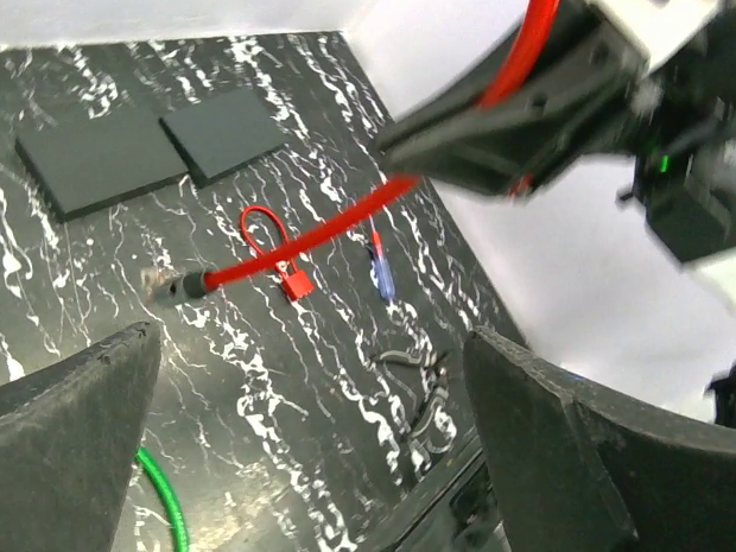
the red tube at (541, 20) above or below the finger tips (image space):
Above.
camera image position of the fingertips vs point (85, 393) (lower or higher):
Higher.
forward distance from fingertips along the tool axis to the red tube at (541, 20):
157mm.
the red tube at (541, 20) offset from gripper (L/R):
Right: 106mm.
